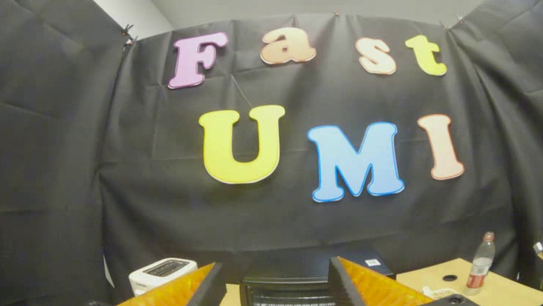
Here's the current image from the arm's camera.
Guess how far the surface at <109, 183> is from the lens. 35.3 inches.
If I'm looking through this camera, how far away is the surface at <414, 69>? 37.9 inches.
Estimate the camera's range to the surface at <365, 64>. 38.7 inches.
